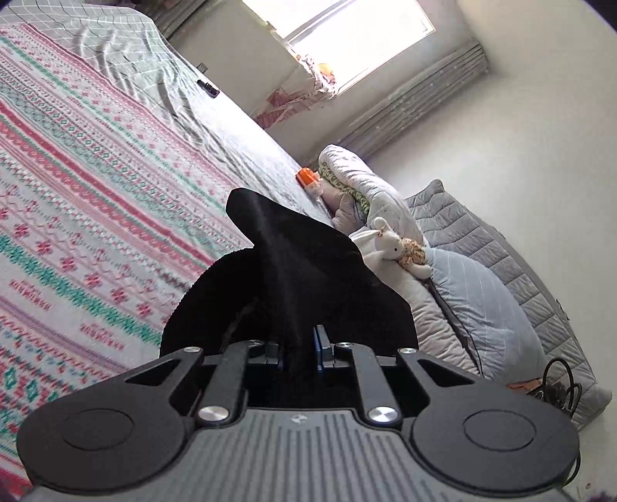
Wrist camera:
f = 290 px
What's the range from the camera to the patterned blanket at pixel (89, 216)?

0.229 metres.

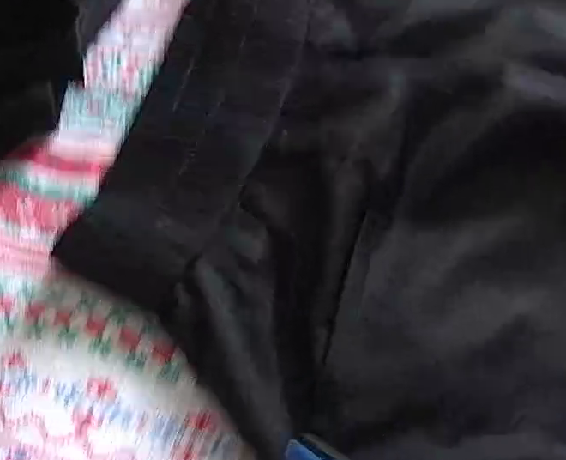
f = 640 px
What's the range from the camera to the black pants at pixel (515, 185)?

0.233 metres.

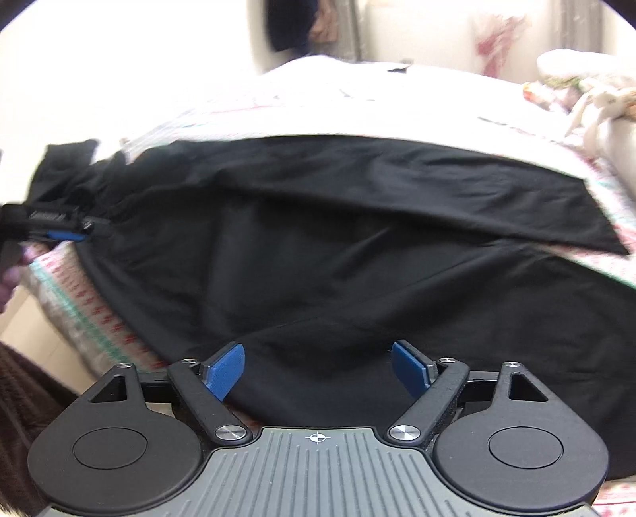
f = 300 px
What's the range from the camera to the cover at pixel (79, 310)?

0.280 metres.

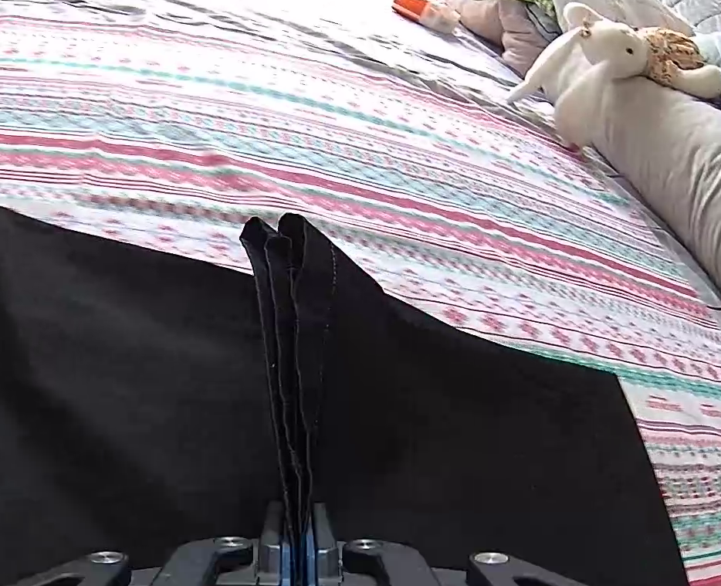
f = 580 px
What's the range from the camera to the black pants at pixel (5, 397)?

0.179 metres.

